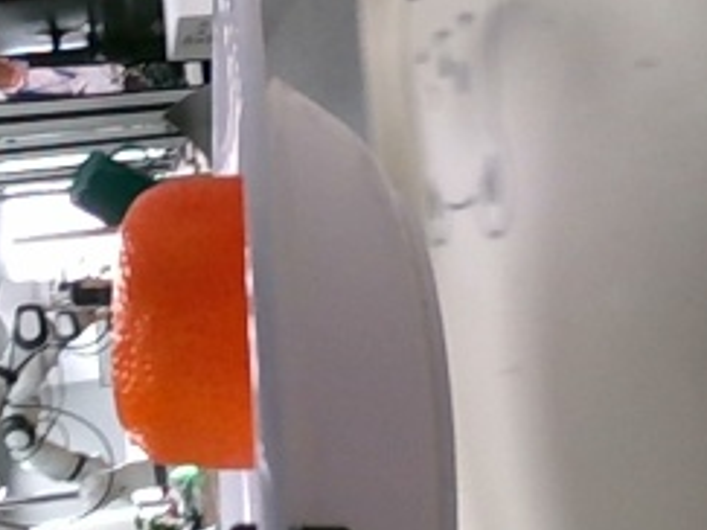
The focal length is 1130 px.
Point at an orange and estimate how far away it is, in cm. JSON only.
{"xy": [178, 301], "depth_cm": 20.8}
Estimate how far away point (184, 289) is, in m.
0.208
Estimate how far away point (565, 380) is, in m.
0.288
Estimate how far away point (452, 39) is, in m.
0.357
